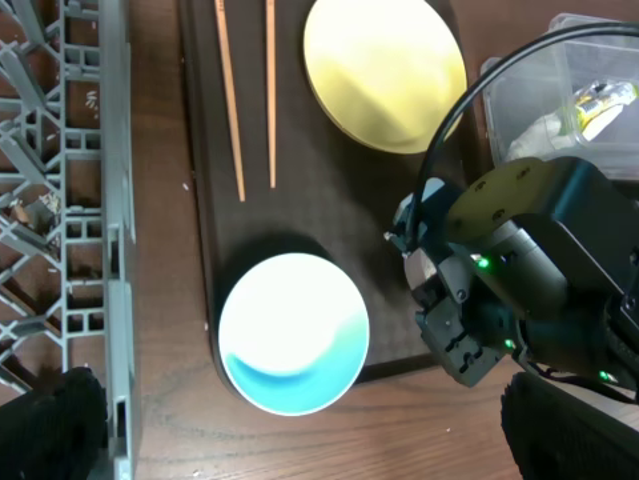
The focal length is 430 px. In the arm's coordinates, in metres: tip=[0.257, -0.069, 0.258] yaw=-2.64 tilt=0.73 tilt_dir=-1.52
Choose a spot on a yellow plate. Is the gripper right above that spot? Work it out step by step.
Yellow plate: at (384, 58)
Spot straight below the gripper: (176, 340)
Error right in the picture ≈ 0.185 m
Error up in the picture ≈ 0.283 m
Picture right, in the arm's axes = (cos(yaw), sin(yaw)) = (cos(-2.64), sin(-2.64)) = (-0.877, -0.481)
Picture up, in the arm's axes = (-sin(yaw), cos(yaw)) = (0.481, -0.877)
Move = error right * picture right + error up * picture up = 0.185 * (-0.877, -0.481) + 0.283 * (0.481, -0.877) = (-0.026, -0.337) m
New position = tip + move = (0.257, -0.069) + (-0.026, -0.337) = (0.231, -0.406) m
Length of the move = sqrt((-0.026)^2 + (-0.337)^2) = 0.338 m
Lined up (within 0.02 m)? 0.338 >= 0.02, so no
